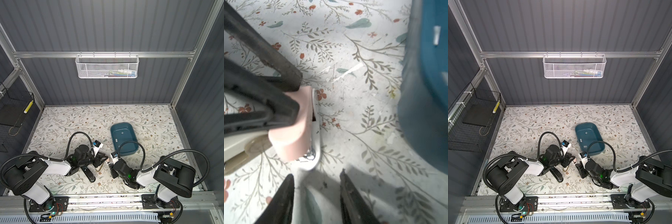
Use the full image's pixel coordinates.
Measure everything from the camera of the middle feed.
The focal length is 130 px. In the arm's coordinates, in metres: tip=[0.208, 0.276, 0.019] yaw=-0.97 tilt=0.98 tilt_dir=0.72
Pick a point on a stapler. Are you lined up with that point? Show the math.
Stapler: pixel (292, 135)
Going straight down, the gripper lands at: (317, 180)
Error right in the picture: about -0.005 m
Error up in the picture: about 0.019 m
Picture right, in the arm's axes = (cos(yaw), sin(yaw)) = (cos(-0.97), sin(-0.97)) = (0.565, -0.825)
Picture up, in the arm's axes = (-sin(yaw), cos(yaw)) = (0.825, 0.565)
Move = error right * picture right + error up * picture up = -0.005 * (0.565, -0.825) + 0.019 * (0.825, 0.565) = (0.013, 0.015) m
Target = tip + move = (0.208, 0.276) + (0.013, 0.015) = (0.221, 0.291) m
Length of the move = sqrt(0.013^2 + 0.015^2) = 0.01985 m
Lined up (within 0.02 m)? 0.01985 < 0.02, so yes
